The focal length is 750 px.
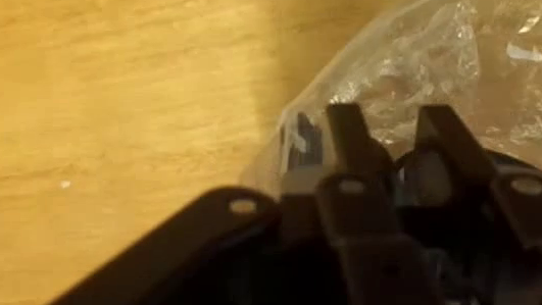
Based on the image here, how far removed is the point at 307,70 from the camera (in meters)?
0.360

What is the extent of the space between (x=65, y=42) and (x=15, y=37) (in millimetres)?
26

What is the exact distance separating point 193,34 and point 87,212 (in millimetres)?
118

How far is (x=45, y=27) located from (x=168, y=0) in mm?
64

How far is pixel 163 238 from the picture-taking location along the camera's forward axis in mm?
112

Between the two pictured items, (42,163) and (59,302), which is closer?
(59,302)

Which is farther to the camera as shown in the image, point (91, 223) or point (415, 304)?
point (91, 223)

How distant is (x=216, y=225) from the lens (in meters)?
0.115

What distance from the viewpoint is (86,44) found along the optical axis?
36.6 cm

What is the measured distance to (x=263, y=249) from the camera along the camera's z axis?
117mm

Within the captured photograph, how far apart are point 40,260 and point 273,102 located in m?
0.162

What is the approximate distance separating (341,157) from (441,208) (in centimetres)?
2.3

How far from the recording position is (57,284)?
42.4cm

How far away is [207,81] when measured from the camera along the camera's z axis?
1.206 feet

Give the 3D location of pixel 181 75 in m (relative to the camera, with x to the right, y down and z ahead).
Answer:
(-0.044, -0.038, 0.368)

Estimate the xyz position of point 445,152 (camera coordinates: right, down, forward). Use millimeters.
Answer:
(34, 0, 148)

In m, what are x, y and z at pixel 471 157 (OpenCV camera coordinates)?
(0.038, 0.001, 0.142)

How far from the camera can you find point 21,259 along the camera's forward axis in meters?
0.421

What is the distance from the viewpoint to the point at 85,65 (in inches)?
14.59

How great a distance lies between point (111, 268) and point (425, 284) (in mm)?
43
